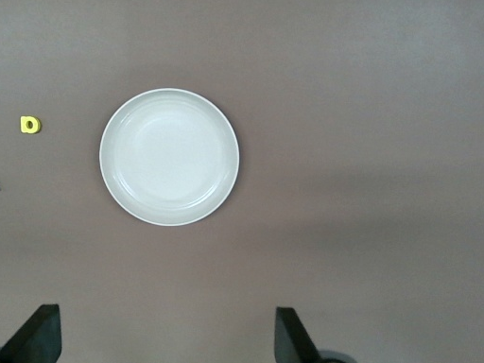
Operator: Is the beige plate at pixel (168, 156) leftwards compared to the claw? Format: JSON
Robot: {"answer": true}
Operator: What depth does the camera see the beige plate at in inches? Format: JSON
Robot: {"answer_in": 21.2}
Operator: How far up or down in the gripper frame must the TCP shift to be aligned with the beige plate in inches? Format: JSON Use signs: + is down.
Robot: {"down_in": -2.1}
